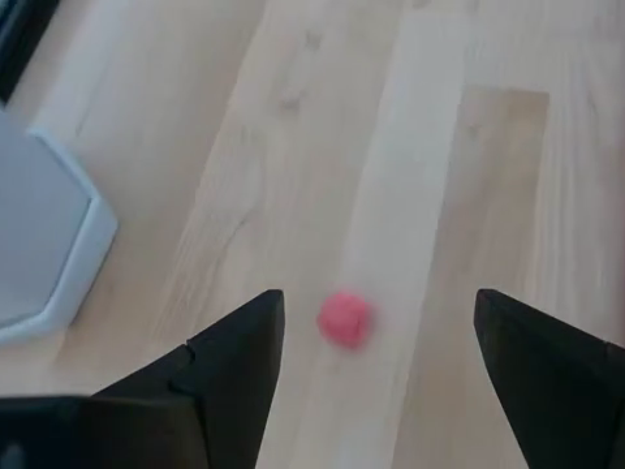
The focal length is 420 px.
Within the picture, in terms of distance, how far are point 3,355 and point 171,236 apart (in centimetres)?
11.4

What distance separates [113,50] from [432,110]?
8.87 inches

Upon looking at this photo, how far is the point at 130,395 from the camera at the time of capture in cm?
5.9

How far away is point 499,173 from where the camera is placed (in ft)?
0.732

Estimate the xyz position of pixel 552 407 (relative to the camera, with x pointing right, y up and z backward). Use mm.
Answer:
(42, -30, -70)

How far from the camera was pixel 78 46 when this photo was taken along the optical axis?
1.025 feet

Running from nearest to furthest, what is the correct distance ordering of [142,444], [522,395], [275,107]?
[142,444]
[522,395]
[275,107]

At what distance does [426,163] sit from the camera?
0.233 metres

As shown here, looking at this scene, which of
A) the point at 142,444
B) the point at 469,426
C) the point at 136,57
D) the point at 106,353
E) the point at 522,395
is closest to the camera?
the point at 142,444

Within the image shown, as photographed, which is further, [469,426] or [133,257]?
[133,257]

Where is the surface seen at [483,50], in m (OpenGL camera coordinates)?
(0.104, 0.112, -0.249)

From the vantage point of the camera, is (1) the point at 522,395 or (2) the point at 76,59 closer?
(1) the point at 522,395

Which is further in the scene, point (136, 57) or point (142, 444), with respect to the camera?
point (136, 57)

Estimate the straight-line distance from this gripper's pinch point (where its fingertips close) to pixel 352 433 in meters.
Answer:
0.117

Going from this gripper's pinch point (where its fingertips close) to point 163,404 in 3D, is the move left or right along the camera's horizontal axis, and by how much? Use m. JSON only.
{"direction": "left", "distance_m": 0.037}

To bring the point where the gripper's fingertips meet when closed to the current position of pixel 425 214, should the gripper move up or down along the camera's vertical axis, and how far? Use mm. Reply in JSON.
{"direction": "up", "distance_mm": 31}

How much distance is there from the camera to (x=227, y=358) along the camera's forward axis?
7.0 centimetres

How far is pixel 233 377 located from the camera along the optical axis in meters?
0.072

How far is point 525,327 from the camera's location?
0.078 m

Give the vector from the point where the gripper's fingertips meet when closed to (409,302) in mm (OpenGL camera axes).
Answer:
(31, -15, -104)

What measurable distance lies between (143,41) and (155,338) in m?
0.206

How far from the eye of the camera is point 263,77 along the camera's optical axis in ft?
0.897

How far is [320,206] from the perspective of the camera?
0.238 meters

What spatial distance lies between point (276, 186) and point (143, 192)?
8.3 cm

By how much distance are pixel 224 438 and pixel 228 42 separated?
0.276 metres

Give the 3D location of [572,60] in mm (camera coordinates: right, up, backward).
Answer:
(152, 102, -235)

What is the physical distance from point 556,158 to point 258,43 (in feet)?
0.653
